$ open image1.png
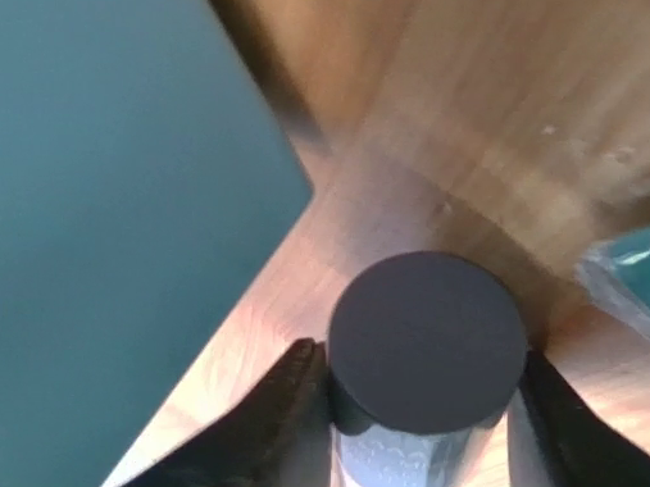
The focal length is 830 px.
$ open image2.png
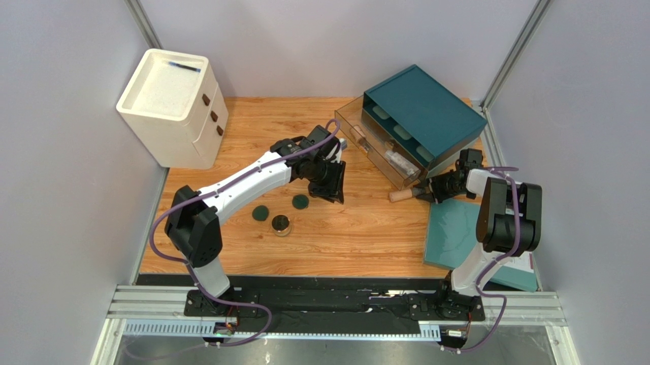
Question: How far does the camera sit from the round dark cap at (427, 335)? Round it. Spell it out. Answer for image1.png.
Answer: thirteen centimetres

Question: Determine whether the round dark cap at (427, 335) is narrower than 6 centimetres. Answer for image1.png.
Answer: yes

